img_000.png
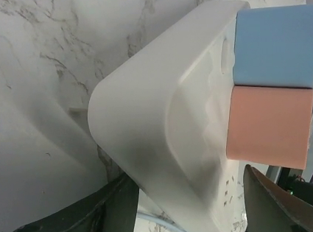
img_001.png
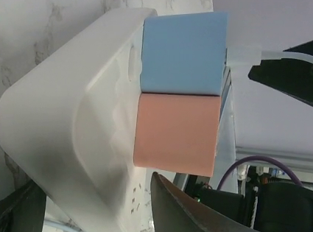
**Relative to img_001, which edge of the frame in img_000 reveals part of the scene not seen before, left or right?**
left

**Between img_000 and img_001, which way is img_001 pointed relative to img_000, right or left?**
right

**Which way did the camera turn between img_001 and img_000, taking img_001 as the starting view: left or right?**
left

